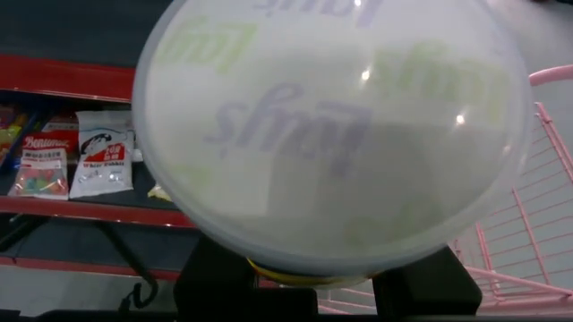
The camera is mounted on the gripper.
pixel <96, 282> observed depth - 1038mm
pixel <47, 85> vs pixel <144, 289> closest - pixel <47, 85>
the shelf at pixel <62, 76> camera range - 334mm
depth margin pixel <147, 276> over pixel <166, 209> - 301mm
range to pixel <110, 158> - 696mm
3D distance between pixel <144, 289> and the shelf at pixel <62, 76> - 914mm
